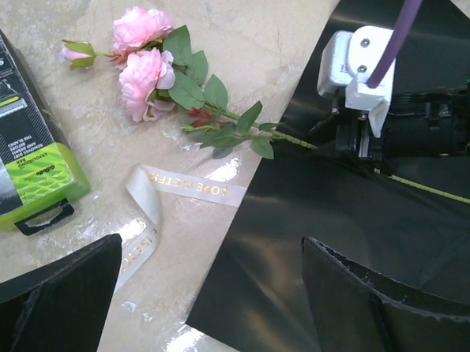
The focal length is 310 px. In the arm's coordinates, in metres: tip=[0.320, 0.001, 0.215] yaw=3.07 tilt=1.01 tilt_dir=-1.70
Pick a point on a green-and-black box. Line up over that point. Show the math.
Green-and-black box: at (26, 171)
Where the gripper would land: (201, 242)
Error right in the image ≈ -0.164 m
Error up in the image ≈ 0.063 m
Image right, in the arm's axes = (cos(yaw), sin(yaw)) = (cos(3.07), sin(3.07)) = (-0.997, 0.072)
Image up, in the arm's axes = (-sin(yaw), cos(yaw)) = (-0.072, -0.997)
Move = error right × image right + error up × image up = -0.164 × (-0.997, 0.072) + 0.063 × (-0.072, -0.997) = (0.159, -0.075) m
Goal = tip + move = (0.320, 0.001) + (0.159, -0.075) = (0.479, -0.074) m
Length of the move = √(0.159² + (-0.075)²) = 0.176 m
Lined up to begin with (within 0.02 m)? 0.176 ≥ 0.02, so no
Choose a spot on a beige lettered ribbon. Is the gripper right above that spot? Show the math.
Beige lettered ribbon: at (147, 179)
Where the gripper would land: (201, 242)
Error right in the image ≈ -0.059 m
Error up in the image ≈ 0.066 m
Image right, in the arm's axes = (cos(yaw), sin(yaw)) = (cos(3.07), sin(3.07)) = (-0.997, 0.072)
Image up, in the arm's axes = (-sin(yaw), cos(yaw)) = (-0.072, -0.997)
Move = error right × image right + error up × image up = -0.059 × (-0.997, 0.072) + 0.066 × (-0.072, -0.997) = (0.054, -0.070) m
Goal = tip + move = (0.320, 0.001) + (0.054, -0.070) = (0.374, -0.069) m
Length of the move = √(0.054² + (-0.070)²) = 0.088 m
Lined up (within 0.02 m)? 0.088 ≥ 0.02, so no
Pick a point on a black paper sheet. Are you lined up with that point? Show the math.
Black paper sheet: at (410, 234)
Where the gripper would land: (201, 242)
Error right in the image ≈ 0.259 m
Error up in the image ≈ 0.009 m
Image right, in the arm's axes = (cos(yaw), sin(yaw)) = (cos(3.07), sin(3.07)) = (-0.997, 0.072)
Image up, in the arm's axes = (-sin(yaw), cos(yaw)) = (-0.072, -0.997)
Move = error right × image right + error up × image up = 0.259 × (-0.997, 0.072) + 0.009 × (-0.072, -0.997) = (-0.259, 0.010) m
Goal = tip + move = (0.320, 0.001) + (-0.259, 0.010) = (0.061, 0.011) m
Length of the move = √((-0.259)² + 0.010²) = 0.259 m
Lined up (within 0.02 m)? 0.259 ≥ 0.02, so no
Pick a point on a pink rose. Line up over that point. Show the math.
Pink rose: at (148, 73)
Where the gripper would land: (201, 242)
Error right in the image ≈ -0.056 m
Error up in the image ≈ 0.167 m
Image right, in the arm's axes = (cos(yaw), sin(yaw)) = (cos(3.07), sin(3.07)) = (-0.997, 0.072)
Image up, in the arm's axes = (-sin(yaw), cos(yaw)) = (-0.072, -0.997)
Move = error right × image right + error up × image up = -0.056 × (-0.997, 0.072) + 0.167 × (-0.072, -0.997) = (0.044, -0.171) m
Goal = tip + move = (0.320, 0.001) + (0.044, -0.171) = (0.364, -0.170) m
Length of the move = √(0.044² + (-0.171)²) = 0.177 m
Lined up to begin with (within 0.02 m)? 0.177 ≥ 0.02, so no
